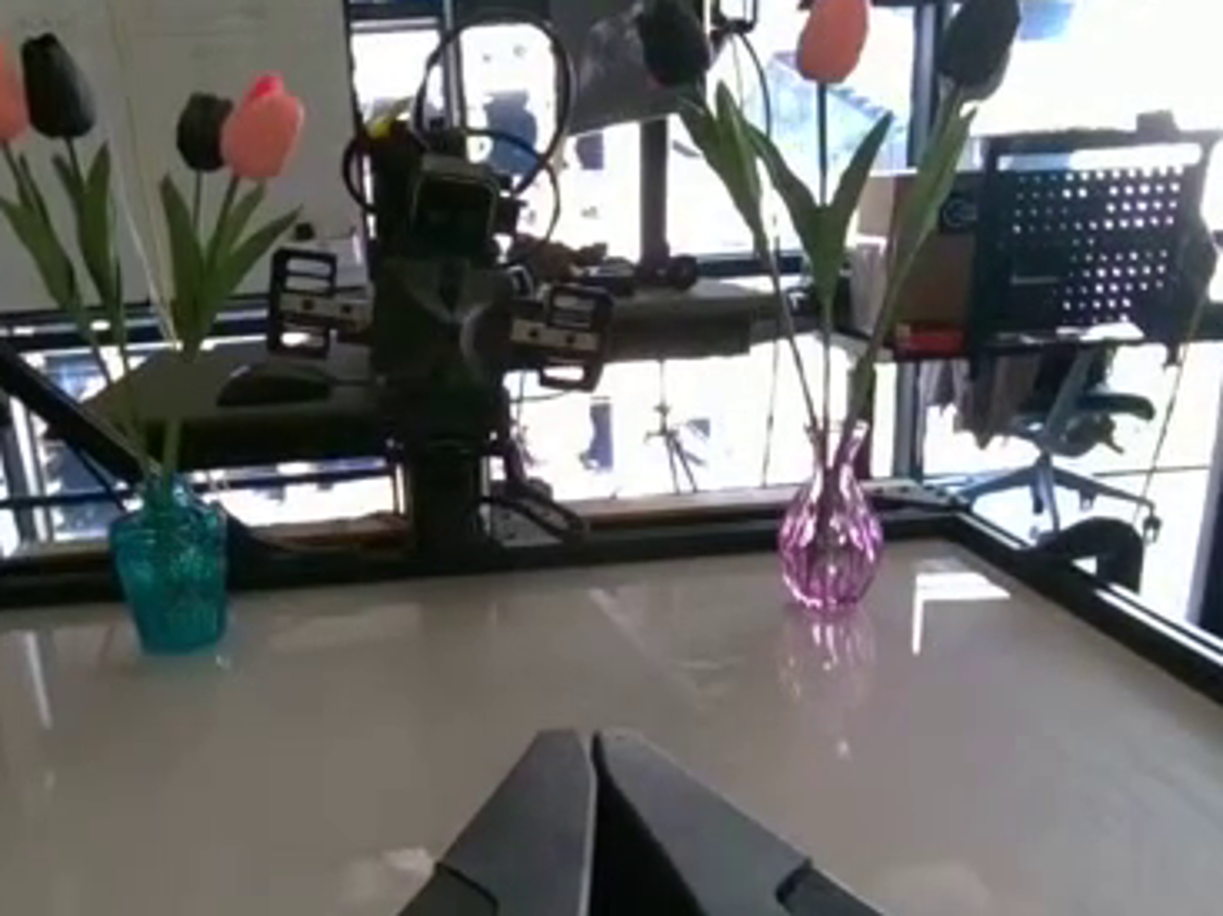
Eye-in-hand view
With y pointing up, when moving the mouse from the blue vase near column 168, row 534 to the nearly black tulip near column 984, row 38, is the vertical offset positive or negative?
positive

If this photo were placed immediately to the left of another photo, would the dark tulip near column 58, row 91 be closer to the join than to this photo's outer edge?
no

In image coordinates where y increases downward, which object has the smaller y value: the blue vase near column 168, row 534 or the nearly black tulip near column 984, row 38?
the nearly black tulip

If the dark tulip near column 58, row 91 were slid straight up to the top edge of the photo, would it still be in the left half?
yes

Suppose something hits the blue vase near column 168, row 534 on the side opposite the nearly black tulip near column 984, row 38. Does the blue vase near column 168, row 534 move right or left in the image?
right

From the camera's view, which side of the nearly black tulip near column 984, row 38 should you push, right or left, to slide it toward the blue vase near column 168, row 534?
right

